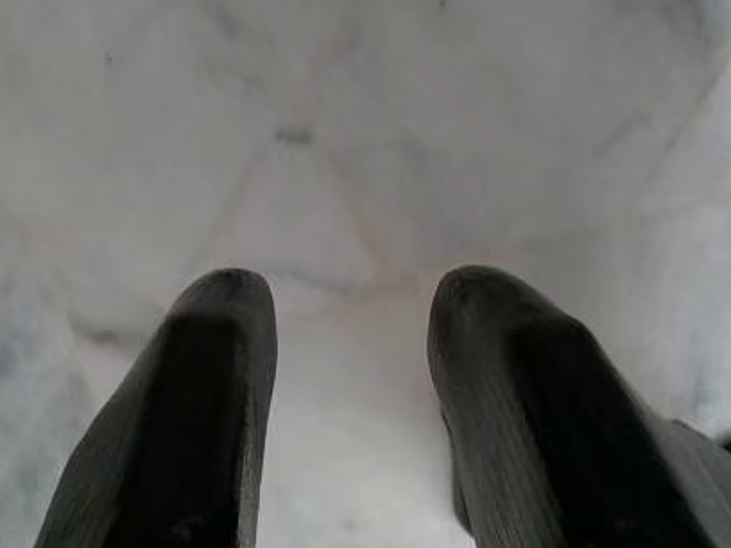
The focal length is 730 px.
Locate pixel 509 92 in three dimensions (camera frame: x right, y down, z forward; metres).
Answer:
(0.132, -0.168, 0.678)

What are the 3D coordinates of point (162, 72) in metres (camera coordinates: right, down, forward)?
(-0.199, -0.197, 0.689)

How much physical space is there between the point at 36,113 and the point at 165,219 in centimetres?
18.5

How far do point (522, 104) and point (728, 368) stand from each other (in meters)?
0.30

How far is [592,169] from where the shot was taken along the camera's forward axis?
67.7 cm

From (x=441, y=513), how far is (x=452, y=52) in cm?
42.4

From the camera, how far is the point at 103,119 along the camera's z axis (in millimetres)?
694

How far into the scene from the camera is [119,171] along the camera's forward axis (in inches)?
27.08

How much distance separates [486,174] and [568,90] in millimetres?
108

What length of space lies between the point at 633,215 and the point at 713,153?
0.09 m

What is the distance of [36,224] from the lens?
69.2 cm

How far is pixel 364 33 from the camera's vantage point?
0.68 m

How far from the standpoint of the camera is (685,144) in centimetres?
67.8

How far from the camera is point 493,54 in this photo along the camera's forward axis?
678 mm

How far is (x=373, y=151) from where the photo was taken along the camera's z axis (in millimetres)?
680

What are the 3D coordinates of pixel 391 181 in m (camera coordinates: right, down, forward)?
(0.023, -0.086, 0.680)

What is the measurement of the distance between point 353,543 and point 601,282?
328 mm

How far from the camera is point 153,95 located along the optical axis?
2.260 feet
